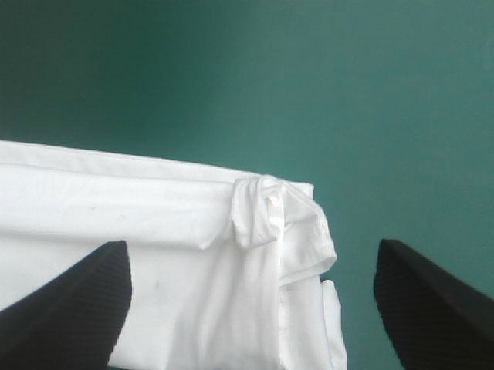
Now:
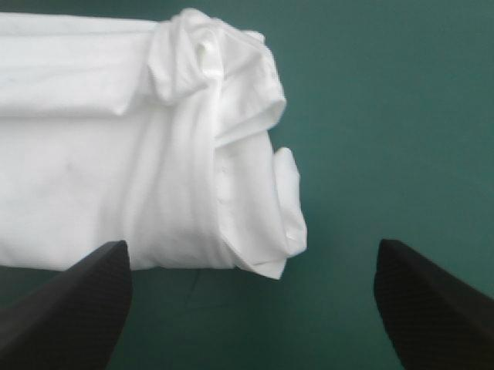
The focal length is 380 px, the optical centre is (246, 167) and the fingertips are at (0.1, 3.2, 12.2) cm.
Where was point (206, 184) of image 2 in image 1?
[271, 318]
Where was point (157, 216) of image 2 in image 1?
[228, 338]
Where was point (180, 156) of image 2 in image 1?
[250, 291]
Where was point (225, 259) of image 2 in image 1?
out of view
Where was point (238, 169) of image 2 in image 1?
[293, 302]
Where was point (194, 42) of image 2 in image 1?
[264, 197]
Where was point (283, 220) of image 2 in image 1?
[329, 350]
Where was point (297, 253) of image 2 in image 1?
out of view
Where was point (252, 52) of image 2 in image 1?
[310, 212]
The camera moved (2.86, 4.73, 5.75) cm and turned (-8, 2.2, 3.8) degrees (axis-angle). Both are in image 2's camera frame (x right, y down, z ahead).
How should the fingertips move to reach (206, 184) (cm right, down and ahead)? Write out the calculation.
Match in image 1: (271, 318)
Lens distortion: small
With the camera's turn undone = (271, 318) rotated by (8, -2.2, -3.8) degrees = (263, 258)
Disparity in y = 258 - 184 = 74 px
Pixels from centre = 258 - 167 = 91 px
Depth = (focal length * move down - pixels from centre * move ahead) / disparity = (380 * 4.73 - 91 * 5.75) / 74 = (1797.4 - 523.25) / 74 = 1274.15 / 74 = 17.2 cm
Right of the camera = (x - centre x) * depth / focal length = (206 - 246) * 17.2 / 380 = -1.8 cm
Down from the camera = (y - centre y) * depth / focal length = (184 - 167) * 17.2 / 380 = 0.8 cm
Offset = (right, down, depth) - fingertips = (-1.8, 0.8, 17.2) - (0.1, 3.2, 12.2) = (-1.9, -2.4, 5.0) cm
Between the fingers? no
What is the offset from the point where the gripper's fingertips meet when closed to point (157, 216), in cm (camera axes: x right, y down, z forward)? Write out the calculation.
Match in image 1: (228, 338)
Lens distortion: small
With the camera's turn undone = (228, 338) rotated by (8, -2.2, -3.8) degrees = (224, 279)
Disparity in x = 224 - 157 = 67 px
Pixels from centre = 224 - 246 = -22 px
Depth = (focal length * move right - pixels from centre * move ahead) / disparity = (380 * 2.86 - (-22) * 5.75) / 67 = (1086.8 - (-126.5)) / 67 = 1213.3 / 67 = 18.1 cm
Right of the camera = (x - centre x) * depth / focal length = (157 - 246) * 18.1 / 380 = -4.2 cm
Down from the camera = (y - centre y) * depth / focal length = (216 - 167) * 18.1 / 380 = 2.3 cm
Offset = (right, down, depth) - fingertips = (-4.2, 2.3, 18.1) - (0.1, 3.2, 12.2) = (-4.3, -0.9, 5.9) cm
Between the fingers? no
